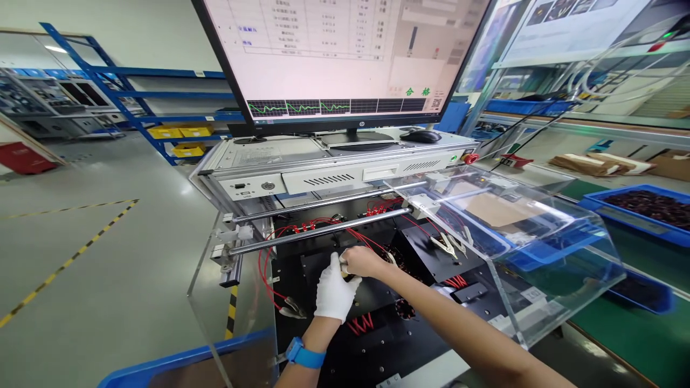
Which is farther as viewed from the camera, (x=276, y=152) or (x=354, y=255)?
(x=276, y=152)

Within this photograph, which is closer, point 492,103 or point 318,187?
point 318,187

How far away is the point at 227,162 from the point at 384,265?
0.403 meters

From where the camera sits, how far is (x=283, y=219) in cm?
72.6

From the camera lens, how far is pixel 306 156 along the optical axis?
1.182 feet

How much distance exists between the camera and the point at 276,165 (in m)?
0.325

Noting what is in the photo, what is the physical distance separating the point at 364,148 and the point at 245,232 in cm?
34.9

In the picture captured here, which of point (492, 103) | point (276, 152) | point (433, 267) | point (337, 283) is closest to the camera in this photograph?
point (337, 283)

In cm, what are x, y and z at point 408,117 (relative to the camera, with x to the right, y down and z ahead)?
(15.9, -28.2, 44.7)

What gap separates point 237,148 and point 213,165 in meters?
0.121

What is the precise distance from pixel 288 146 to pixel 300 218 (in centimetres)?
43.8

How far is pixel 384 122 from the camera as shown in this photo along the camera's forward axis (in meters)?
0.451

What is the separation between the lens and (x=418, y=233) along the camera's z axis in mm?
522

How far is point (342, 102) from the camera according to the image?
1.208ft

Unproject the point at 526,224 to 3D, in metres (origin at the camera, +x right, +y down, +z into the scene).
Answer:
(0.655, 0.129, 0.622)

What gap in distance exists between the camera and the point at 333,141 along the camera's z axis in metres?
0.445

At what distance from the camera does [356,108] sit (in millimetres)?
387

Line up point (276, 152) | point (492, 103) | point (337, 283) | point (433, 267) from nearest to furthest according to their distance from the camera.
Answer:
point (337, 283), point (276, 152), point (433, 267), point (492, 103)

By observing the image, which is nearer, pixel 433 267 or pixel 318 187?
pixel 318 187

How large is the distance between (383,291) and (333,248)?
236mm

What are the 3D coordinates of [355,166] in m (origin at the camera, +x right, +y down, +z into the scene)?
(0.015, -0.089, 0.361)

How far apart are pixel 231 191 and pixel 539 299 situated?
33.36 inches

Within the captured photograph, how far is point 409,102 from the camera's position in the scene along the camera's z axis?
417mm
